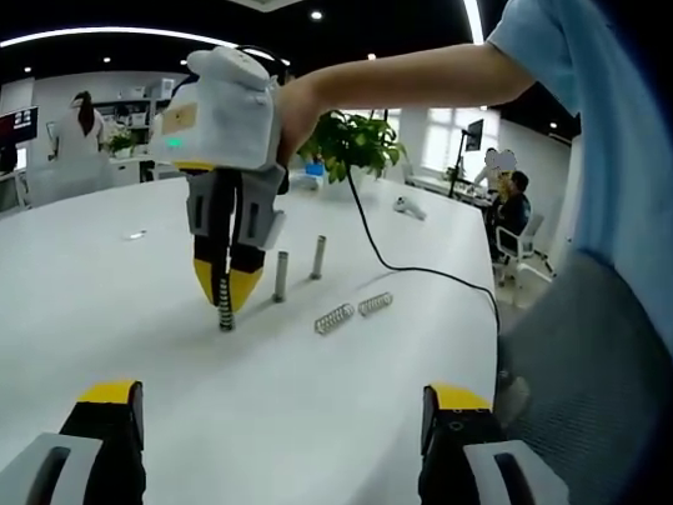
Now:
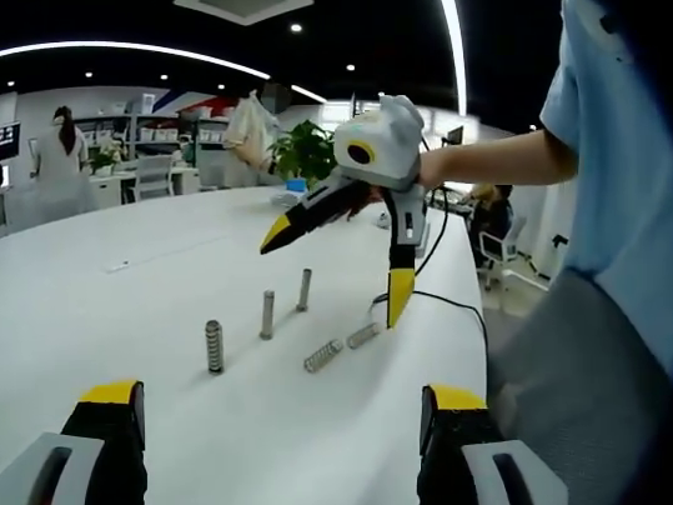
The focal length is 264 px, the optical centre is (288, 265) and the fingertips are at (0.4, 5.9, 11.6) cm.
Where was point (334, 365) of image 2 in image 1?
[345, 330]
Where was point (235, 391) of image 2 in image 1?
[245, 350]
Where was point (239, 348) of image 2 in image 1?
[251, 307]
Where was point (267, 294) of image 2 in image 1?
[281, 254]
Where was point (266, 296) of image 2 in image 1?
[280, 256]
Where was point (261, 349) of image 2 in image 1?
[274, 310]
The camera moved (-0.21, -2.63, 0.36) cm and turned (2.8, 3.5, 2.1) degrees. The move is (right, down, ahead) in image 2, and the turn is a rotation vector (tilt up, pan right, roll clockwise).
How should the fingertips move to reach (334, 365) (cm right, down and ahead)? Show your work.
Same point in image 1: (345, 330)
Lens distortion: too large to triangulate
Depth by eye ~ 26.0 cm
Right of the camera ~ 4.8 cm
Down from the camera ~ 10.4 cm
Offset = (right, down, depth) - fingertips = (4.8, 10.4, 26.0) - (0.4, 5.9, 11.6) = (4.4, 4.5, 14.4) cm
Between the fingers? no
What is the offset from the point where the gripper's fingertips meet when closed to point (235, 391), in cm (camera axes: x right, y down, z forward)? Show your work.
Same point in image 1: (245, 350)
Lens distortion: too large to triangulate
Depth by eye ~ 21.7 cm
Right of the camera ~ -4.8 cm
Down from the camera ~ 11.4 cm
Offset = (right, down, depth) - fingertips = (-4.8, 11.4, 21.7) - (0.4, 5.9, 11.6) = (-5.2, 5.5, 10.1) cm
Between the fingers? no
